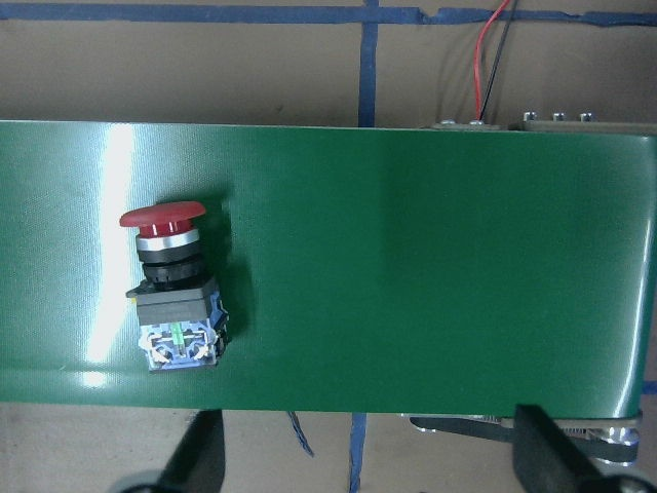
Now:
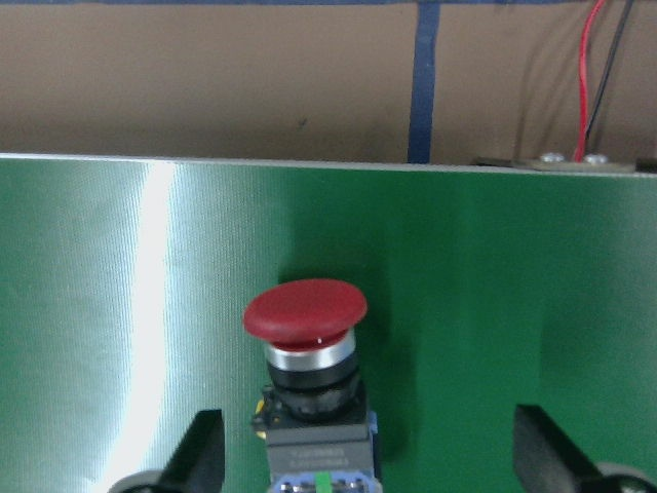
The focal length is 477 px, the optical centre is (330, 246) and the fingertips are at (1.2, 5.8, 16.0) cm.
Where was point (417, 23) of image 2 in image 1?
[362, 37]
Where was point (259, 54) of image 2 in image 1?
[246, 59]
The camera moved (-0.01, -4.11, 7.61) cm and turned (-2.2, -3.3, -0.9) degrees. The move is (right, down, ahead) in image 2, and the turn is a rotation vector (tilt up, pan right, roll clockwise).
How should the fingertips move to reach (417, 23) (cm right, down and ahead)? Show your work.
Same point in image 1: (362, 37)
Lens distortion: small
Corrected for the turn = (362, 37) rotated by (2.2, 3.3, 0.9) degrees = (394, 14)
Disparity in x = 394 - 417 = -23 px
Pixels from centre = 394 - 330 = 64 px
Depth = (focal length * move right - pixels from centre * move ahead) / disparity = (477 * (-0.01) - 64 * 7.61) / (-23) = (-4.77 - 487.04) / (-23) = -491.81 / (-23) = 21.4 cm
Right of the camera = (x - centre x) * depth / focal length = (417 - 330) * 21.4 / 477 = 3.9 cm
Down from the camera = (y - centre y) * depth / focal length = (23 - 246) * 21.4 / 477 = -10.0 cm
Offset = (right, down, depth) - fingertips = (3.9, -10.0, 21.4) - (1.2, 5.8, 16.0) = (2.7, -15.8, 5.4) cm
Between the fingers? no
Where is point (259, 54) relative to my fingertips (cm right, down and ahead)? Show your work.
Same point in image 1: (246, 59)
Lens distortion: small, but the point shifts too little to triangulate reliably
Estimated depth ≈ 22.1 cm
Right of the camera = (x - centre x) * depth / focal length = (259 - 330) * 22.1 / 477 = -3.3 cm
Down from the camera = (y - centre y) * depth / focal length = (54 - 246) * 22.1 / 477 = -8.9 cm
Offset = (right, down, depth) - fingertips = (-3.3, -8.9, 22.1) - (1.2, 5.8, 16.0) = (-4.5, -14.7, 6.1) cm
Between the fingers? no
